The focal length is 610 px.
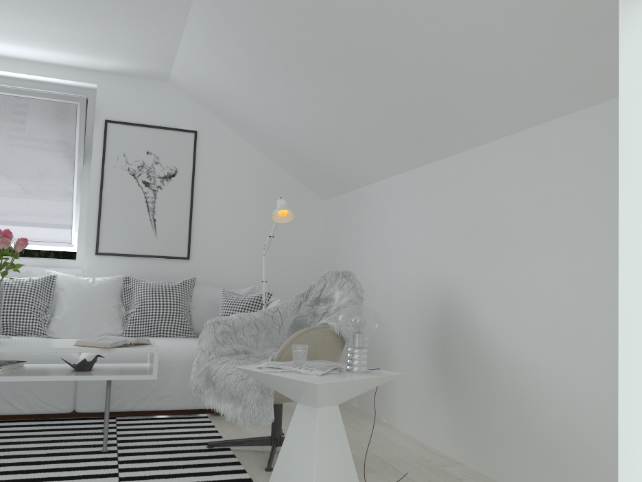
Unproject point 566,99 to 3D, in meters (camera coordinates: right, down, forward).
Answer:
(0.99, -0.57, 2.44)

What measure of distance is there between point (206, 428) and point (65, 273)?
1878 mm

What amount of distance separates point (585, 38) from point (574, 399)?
4.48 ft

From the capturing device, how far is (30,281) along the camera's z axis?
4221 mm

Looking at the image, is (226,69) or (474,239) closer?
(474,239)

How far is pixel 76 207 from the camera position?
16.5ft

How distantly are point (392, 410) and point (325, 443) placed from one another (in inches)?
59.7

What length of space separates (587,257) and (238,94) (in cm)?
283

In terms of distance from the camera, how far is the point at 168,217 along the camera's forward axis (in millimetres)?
4953

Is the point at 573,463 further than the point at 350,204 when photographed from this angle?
No

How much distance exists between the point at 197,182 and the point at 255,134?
64 cm

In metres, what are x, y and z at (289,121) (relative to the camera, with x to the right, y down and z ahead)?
(-0.22, -0.84, 4.28)

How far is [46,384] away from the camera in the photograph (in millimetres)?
3627

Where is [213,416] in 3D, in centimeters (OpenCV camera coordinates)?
(-69, 113, 396)

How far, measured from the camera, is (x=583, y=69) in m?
2.25

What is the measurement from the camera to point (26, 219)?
16.4 feet

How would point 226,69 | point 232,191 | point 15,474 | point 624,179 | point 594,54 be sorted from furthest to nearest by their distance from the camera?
point 232,191
point 226,69
point 15,474
point 594,54
point 624,179

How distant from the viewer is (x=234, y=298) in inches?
170

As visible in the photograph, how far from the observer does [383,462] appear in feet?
10.1

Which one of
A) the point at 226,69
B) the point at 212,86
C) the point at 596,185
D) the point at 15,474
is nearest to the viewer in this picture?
the point at 596,185

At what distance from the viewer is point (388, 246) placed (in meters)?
4.09

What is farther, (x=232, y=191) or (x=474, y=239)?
(x=232, y=191)

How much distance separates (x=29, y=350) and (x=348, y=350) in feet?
5.25
